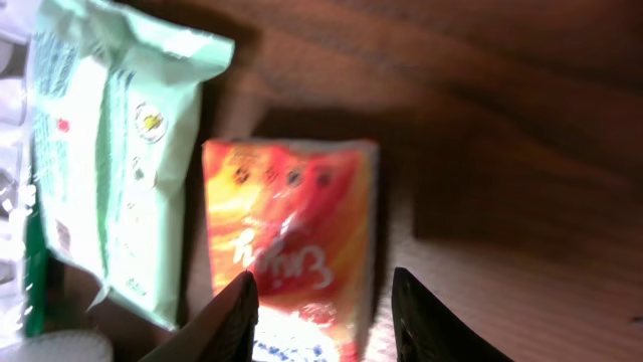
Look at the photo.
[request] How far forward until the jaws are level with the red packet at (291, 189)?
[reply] approximately 1.0 cm
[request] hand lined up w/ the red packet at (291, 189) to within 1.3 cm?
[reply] no
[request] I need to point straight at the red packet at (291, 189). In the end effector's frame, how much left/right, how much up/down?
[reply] left 0.7 cm / up 3.1 cm
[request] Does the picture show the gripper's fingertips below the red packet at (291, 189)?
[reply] yes
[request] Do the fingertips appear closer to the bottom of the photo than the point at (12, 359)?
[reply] no
